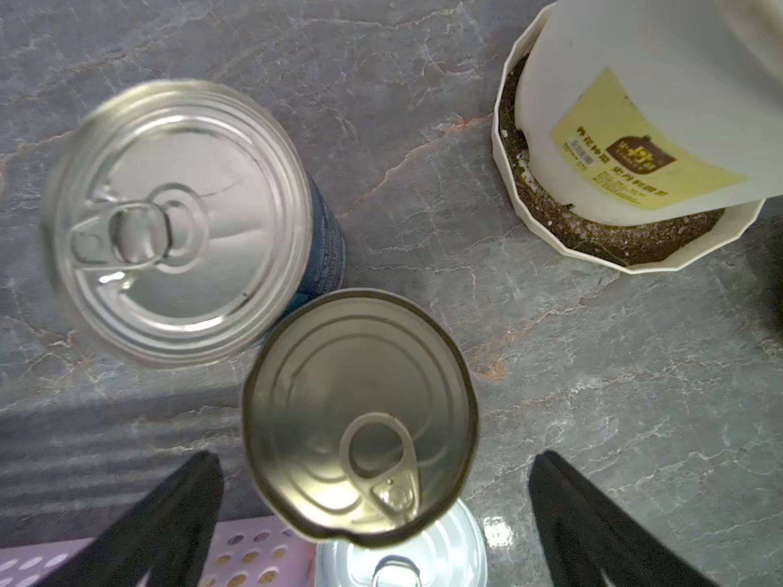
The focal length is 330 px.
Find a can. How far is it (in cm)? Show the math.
Location: (189, 225)
Edges: (108, 101), (246, 346)
Apparent size = sqrt((246 - 108)**2 + (346 - 101)**2) = 281 px
True size ~ 8.5 cm
Depth = focal length * true size / apparent size = 330 * 8.5 / 281 = 10.0 cm
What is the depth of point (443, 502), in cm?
10.2
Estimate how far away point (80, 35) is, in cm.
22.2
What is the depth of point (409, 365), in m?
0.103
